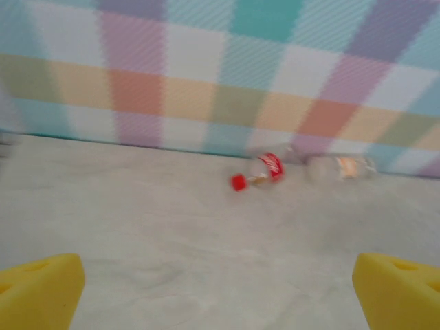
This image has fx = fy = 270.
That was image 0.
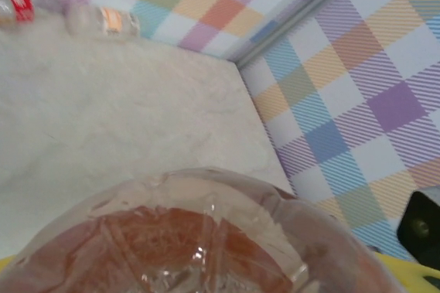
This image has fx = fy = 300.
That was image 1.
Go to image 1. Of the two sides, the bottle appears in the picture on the left.
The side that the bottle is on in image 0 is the right.
